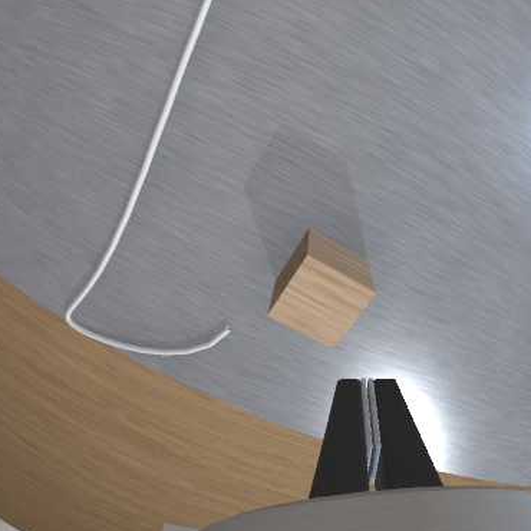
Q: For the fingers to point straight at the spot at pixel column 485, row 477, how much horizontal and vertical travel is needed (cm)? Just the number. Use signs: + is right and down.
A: 14.9, 25.2
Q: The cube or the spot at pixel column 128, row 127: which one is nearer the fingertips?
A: cube
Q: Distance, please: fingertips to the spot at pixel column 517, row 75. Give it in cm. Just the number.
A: 19.2
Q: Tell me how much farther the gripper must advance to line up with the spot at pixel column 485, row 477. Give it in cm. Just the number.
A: 12.6
